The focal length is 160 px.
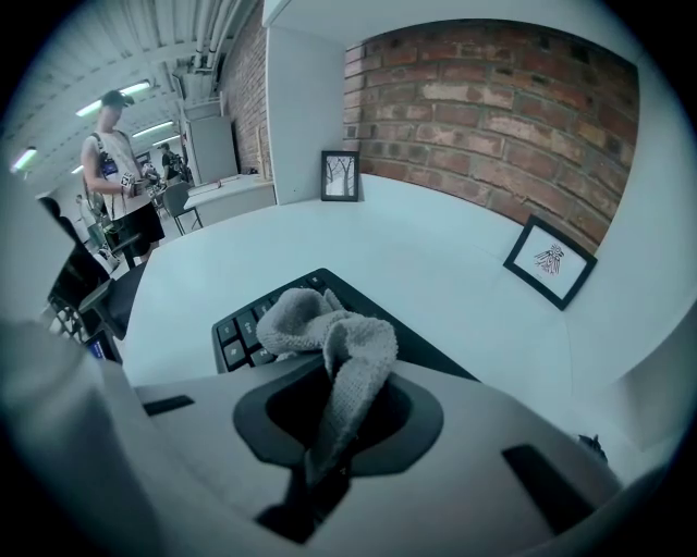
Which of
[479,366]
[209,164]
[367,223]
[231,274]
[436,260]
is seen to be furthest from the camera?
[209,164]

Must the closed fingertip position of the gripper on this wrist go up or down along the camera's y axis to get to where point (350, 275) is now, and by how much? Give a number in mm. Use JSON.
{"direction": "up", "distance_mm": 48}

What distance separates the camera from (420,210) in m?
0.38

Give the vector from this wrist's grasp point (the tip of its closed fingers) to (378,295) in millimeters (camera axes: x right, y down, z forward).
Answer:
(44, -26, 81)

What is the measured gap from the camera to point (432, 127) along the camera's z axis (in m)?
0.31

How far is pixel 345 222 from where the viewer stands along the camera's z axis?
35.0 cm

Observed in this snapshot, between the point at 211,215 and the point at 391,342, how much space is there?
1.06 metres

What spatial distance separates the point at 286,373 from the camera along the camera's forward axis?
0.230 feet

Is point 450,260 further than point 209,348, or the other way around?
point 450,260

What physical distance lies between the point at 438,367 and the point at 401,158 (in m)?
0.53

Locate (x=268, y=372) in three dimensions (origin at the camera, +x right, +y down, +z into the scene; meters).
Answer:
(-0.038, 0.050, 0.069)

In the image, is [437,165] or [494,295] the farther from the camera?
[437,165]

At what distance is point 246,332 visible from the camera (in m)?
0.13

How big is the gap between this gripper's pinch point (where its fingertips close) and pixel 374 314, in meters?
0.05

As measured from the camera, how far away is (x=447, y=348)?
0.441 ft

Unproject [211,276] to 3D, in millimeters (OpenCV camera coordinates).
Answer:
(-199, 7, 204)

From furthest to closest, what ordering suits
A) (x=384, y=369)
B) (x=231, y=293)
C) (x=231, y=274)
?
(x=231, y=274) > (x=231, y=293) > (x=384, y=369)

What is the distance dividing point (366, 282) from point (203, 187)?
1562 mm

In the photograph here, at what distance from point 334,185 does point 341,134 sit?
0.620ft

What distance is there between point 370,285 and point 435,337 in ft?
0.30

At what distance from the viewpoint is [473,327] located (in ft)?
0.50

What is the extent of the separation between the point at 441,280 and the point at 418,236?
13.3 centimetres

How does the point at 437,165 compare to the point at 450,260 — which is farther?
the point at 437,165

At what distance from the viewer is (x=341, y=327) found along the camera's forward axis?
0.08 m

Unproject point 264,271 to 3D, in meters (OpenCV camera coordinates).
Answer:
(-0.114, -0.001, 0.214)

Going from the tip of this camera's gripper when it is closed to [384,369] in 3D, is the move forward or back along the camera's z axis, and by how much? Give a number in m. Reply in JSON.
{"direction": "back", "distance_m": 0.036}

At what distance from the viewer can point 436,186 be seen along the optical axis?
0.39 metres
